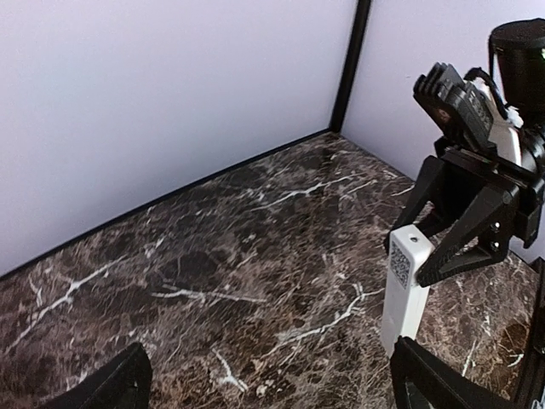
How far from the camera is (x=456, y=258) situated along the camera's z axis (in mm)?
170

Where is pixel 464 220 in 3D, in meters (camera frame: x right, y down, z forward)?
(0.126, 0.009, 0.155)

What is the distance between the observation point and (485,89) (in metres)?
0.121

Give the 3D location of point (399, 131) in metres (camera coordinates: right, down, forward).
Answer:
(0.377, -0.207, 0.743)

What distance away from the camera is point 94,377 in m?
0.065

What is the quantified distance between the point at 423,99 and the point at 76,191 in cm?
49.8

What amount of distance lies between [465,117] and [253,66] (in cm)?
50.1

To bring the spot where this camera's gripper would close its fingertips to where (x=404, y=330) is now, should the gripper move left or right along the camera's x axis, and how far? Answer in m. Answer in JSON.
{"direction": "right", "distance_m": 0.108}

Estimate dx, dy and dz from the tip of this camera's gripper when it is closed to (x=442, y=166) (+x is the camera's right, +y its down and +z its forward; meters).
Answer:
(0.128, -0.083, 0.095)

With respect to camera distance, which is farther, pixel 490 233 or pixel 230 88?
pixel 230 88

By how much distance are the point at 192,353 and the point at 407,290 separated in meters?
0.282

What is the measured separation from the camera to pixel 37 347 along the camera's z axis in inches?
11.52

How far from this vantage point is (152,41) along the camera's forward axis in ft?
1.244

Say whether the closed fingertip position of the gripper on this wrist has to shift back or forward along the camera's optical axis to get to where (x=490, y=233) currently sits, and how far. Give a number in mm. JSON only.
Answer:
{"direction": "forward", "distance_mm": 62}

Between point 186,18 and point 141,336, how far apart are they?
1.579ft

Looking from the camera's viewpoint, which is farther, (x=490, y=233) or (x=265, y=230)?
(x=265, y=230)

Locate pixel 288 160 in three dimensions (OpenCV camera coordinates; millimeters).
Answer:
(55, -107, 687)

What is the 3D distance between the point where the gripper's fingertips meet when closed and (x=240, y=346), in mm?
295

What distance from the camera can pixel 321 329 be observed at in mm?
383

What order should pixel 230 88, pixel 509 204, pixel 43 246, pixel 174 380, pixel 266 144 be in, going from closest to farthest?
1. pixel 509 204
2. pixel 174 380
3. pixel 43 246
4. pixel 230 88
5. pixel 266 144

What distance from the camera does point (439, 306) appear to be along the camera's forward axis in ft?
1.371

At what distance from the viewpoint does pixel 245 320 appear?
38.3cm

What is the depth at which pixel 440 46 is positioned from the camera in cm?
55.3

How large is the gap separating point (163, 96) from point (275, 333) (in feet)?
1.352

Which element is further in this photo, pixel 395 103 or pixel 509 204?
pixel 395 103

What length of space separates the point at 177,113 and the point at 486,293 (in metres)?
0.680

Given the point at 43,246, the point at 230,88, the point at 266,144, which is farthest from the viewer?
the point at 266,144
